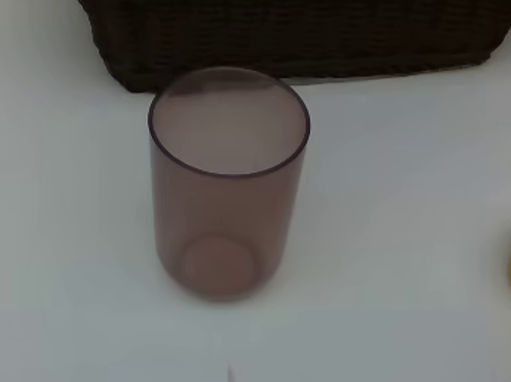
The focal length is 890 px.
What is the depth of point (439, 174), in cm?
49.6
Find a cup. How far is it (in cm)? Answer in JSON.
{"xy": [228, 180], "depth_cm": 35.2}
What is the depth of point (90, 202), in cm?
47.2
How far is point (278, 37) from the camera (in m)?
0.498
